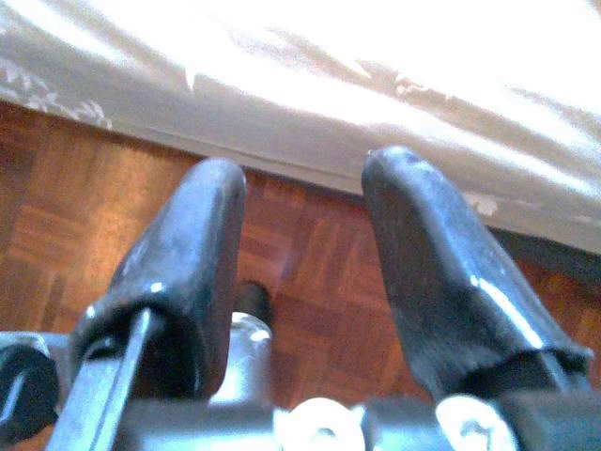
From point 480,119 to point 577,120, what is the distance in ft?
0.222

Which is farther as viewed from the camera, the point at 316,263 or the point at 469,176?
the point at 316,263

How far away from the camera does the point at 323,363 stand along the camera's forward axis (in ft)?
2.285

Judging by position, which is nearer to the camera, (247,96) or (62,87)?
(247,96)

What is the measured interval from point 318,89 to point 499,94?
0.138m

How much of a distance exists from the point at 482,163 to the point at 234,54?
22.7 centimetres

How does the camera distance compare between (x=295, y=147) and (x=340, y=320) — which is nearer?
(x=295, y=147)

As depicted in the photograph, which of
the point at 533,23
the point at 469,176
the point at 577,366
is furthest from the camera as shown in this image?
the point at 469,176

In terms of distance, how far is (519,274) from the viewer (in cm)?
6.1

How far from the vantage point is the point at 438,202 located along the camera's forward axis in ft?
0.220

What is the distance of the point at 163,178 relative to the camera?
0.696 meters

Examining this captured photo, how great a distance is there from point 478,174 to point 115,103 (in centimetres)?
38.0

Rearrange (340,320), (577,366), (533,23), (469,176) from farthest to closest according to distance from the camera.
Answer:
(340,320) > (469,176) > (533,23) > (577,366)

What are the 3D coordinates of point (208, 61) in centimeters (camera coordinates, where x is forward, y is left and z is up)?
(30.7, 7.7, 13.3)

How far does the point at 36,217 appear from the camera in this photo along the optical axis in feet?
2.322

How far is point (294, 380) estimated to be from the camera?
0.696 m

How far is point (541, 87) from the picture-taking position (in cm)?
27.6

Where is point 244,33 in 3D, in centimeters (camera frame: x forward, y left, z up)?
(29.5, 4.6, 15.0)

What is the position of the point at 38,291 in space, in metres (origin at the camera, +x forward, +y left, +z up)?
(0.703, 0.500, -0.130)

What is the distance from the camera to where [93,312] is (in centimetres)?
6.2

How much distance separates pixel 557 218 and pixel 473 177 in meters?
0.109

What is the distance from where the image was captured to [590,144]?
0.285 m

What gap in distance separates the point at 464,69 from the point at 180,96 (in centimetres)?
24.3
